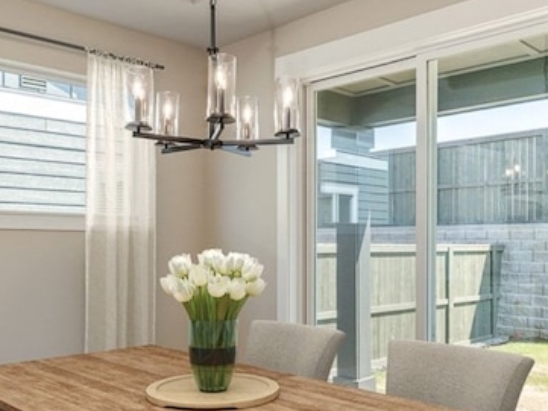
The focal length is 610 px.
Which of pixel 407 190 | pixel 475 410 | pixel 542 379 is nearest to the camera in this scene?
pixel 475 410

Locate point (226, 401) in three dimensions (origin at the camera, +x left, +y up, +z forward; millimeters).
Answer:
(145, -602, 1838)

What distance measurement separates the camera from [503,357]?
2.03 m

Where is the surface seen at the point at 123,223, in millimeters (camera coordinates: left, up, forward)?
(920, -113, 3680)

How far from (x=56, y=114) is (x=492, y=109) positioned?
2446mm

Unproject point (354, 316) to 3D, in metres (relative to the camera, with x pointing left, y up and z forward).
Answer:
(-0.47, -0.66, 3.60)

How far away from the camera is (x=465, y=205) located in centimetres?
311

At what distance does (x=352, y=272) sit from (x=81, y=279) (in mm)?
1647

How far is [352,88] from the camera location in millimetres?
3685

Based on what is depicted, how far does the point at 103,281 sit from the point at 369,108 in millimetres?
1868

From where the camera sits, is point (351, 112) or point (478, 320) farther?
point (351, 112)

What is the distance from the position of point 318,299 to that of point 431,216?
98cm

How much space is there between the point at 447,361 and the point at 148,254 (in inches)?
85.7

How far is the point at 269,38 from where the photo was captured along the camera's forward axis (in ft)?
13.1

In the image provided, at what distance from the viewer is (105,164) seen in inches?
143

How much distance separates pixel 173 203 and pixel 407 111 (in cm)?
168

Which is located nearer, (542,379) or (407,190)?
(542,379)

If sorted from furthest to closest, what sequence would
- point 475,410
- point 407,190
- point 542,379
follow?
point 407,190
point 542,379
point 475,410

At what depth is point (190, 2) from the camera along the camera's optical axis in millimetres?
3536

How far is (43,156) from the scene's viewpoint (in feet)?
11.7

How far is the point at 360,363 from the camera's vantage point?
355 cm

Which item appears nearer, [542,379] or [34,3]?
[542,379]

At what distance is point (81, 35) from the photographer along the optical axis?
369 centimetres
